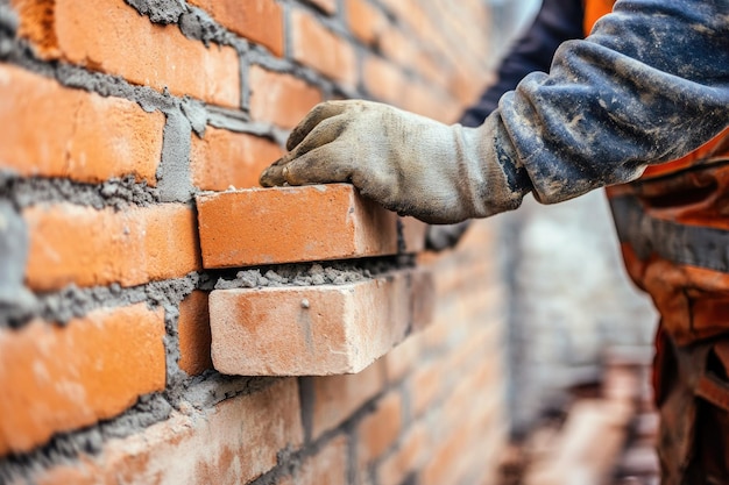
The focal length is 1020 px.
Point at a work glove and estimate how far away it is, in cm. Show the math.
Location: (400, 161)
Edge pixels: (288, 140), (521, 191)
Span in the image = sqrt((521 - 288)^2 + (191 - 140)^2) = 239 px
True span: about 20.0 cm
Distance = focal length * true span / span in the image = 1020 * 20.0 / 239 = 85.4 cm
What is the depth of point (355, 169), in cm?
82.6
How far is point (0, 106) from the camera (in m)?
0.66
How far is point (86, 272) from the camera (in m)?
0.72
